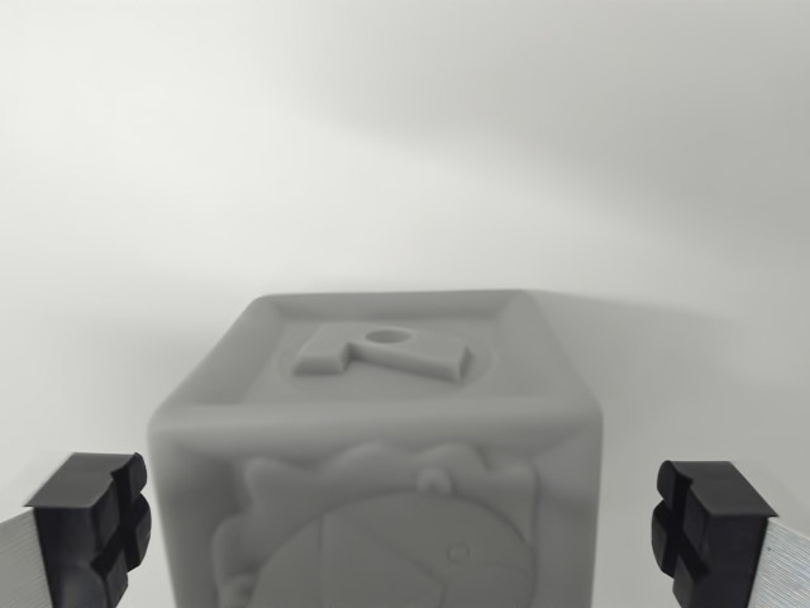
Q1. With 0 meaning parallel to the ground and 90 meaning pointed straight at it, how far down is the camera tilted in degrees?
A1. 73 degrees

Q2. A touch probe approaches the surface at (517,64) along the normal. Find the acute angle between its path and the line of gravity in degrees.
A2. 0 degrees

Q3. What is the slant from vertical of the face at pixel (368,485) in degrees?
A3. 89 degrees

